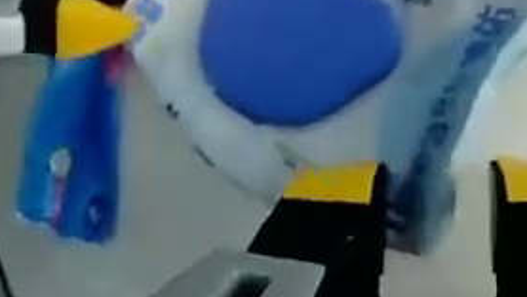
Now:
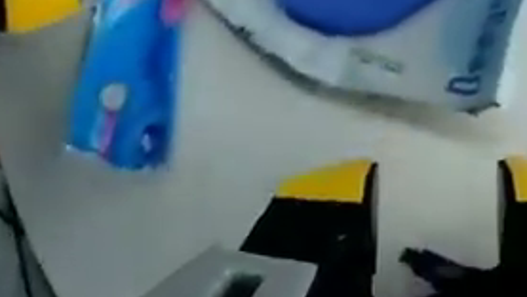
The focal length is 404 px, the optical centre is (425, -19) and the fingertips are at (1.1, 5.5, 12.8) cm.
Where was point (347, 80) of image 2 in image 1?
[268, 186]
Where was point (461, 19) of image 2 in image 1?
[405, 113]
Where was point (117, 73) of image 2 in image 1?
[62, 136]
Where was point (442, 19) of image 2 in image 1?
[382, 111]
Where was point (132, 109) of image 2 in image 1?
[76, 179]
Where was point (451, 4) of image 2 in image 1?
[395, 91]
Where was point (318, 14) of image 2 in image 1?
[245, 96]
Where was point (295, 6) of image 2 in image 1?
[222, 84]
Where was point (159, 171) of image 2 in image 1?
[107, 243]
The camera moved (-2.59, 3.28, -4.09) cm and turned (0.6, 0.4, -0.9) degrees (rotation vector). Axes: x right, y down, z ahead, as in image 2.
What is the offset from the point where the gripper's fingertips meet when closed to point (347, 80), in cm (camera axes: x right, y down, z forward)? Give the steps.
Same point in image 1: (268, 186)
Lens distortion: too large to triangulate
Estimated depth ≈ 16.6 cm
Right of the camera ≈ -3.3 cm
Down from the camera ≈ 4.3 cm
Offset = (right, down, depth) - fingertips = (-3.3, 4.3, 16.6) - (1.1, 5.5, 12.8) = (-4.4, -1.2, 3.8) cm
Would closing now pinch that exact spot? no
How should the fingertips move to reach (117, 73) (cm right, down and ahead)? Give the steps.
Same point in image 1: (62, 136)
Lens distortion: too large to triangulate
Estimated depth ≈ 18.5 cm
Right of the camera ≈ -18.5 cm
Down from the camera ≈ 5.5 cm
Offset = (right, down, depth) - fingertips = (-18.5, 5.5, 18.5) - (1.1, 5.5, 12.8) = (-19.6, 0.0, 5.7) cm
Would closing now pinch that exact spot? no
